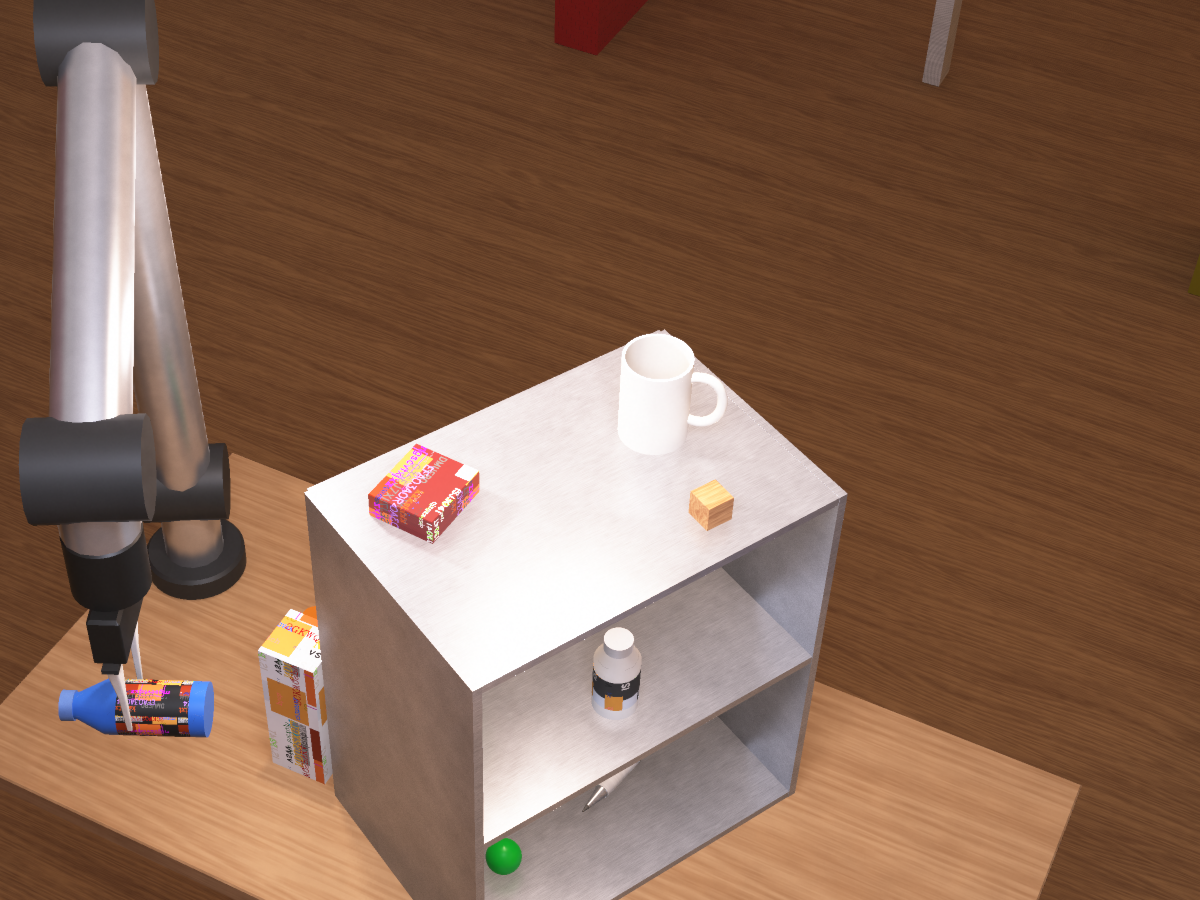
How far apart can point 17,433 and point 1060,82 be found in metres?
2.511

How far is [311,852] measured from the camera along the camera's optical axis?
7.048ft

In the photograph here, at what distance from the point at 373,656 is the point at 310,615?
0.337 m

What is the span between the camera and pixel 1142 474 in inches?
141.88

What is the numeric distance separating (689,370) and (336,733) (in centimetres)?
58.4

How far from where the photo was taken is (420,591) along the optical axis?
1.778m

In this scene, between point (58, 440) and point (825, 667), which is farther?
point (825, 667)

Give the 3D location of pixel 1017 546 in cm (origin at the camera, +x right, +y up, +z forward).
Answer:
(74.7, -17.3, 345.9)

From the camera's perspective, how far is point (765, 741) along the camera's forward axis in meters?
2.217

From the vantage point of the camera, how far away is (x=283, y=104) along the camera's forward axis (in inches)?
172.11

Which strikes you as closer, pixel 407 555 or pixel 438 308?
pixel 407 555

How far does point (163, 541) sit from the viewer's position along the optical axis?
243.0 cm

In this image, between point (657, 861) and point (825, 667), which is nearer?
point (657, 861)

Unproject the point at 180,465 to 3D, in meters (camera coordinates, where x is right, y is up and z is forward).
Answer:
(-0.491, -0.018, 2.266)

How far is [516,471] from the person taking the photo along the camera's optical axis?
1.895m

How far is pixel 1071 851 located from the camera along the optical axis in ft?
9.822

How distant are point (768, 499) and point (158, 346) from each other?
0.702 m

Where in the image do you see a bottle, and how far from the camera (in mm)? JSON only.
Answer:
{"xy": [145, 708], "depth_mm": 1857}
